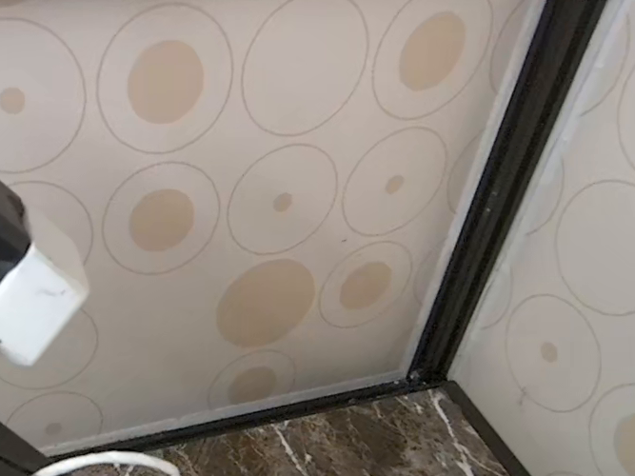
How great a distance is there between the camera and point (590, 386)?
63.8 centimetres

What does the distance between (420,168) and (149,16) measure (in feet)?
0.970

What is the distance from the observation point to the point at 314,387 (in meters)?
0.758

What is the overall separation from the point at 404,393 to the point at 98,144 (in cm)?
42.6

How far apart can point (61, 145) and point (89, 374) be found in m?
0.233

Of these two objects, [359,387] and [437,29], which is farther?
[359,387]

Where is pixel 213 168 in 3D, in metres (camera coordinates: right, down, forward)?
(-0.089, -0.052, 0.534)

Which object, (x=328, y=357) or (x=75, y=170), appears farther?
(x=328, y=357)

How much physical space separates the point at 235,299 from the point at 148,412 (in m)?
0.157

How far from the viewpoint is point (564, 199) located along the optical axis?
2.125ft

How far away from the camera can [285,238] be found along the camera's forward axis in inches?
24.11

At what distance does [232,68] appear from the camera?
1.633ft

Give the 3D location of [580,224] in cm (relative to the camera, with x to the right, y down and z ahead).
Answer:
(21.2, -0.5, 63.5)

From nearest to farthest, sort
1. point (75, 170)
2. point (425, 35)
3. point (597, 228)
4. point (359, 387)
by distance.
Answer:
1. point (75, 170)
2. point (425, 35)
3. point (597, 228)
4. point (359, 387)

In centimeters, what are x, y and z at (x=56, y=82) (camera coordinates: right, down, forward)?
(-18.3, -10.3, 43.3)

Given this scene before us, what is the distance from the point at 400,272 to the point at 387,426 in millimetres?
150

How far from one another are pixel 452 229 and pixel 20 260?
1.977 feet

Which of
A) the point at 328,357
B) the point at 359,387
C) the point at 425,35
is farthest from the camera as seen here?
the point at 359,387

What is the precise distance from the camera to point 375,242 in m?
0.672

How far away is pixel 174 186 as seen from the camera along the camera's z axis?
524 mm

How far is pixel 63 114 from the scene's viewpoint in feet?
1.467

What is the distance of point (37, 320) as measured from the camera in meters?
0.148
